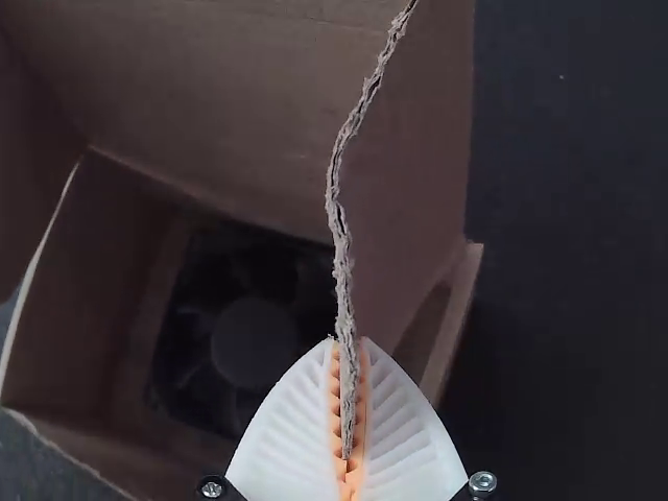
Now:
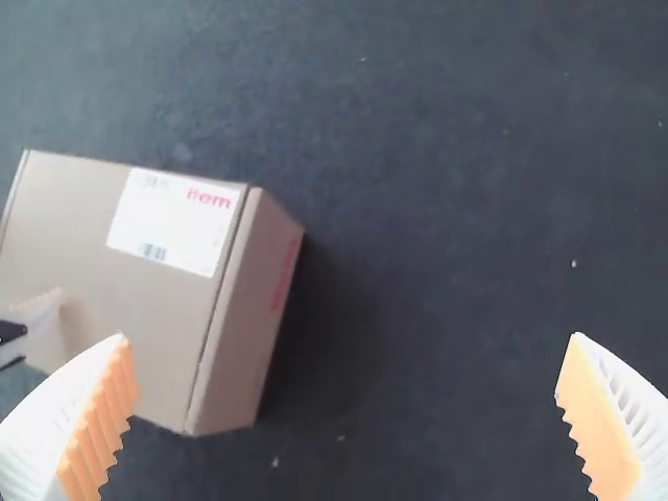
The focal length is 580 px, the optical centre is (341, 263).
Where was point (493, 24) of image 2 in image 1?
out of view
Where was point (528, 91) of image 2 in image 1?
out of view
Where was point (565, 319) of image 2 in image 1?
out of view
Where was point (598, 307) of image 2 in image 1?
out of view
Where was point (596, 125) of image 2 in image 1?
out of view
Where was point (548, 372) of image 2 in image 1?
out of view
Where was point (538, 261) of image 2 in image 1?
out of view
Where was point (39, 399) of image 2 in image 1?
on the gripper
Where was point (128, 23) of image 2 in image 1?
out of view
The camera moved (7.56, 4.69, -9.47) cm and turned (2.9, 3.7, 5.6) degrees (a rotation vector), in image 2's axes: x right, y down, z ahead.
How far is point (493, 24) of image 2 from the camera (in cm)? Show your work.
In image 1: out of view, so can't triangulate
Depth: about 37.1 cm
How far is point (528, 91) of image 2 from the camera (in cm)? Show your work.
In image 1: out of view, so can't triangulate
Depth: about 35.5 cm
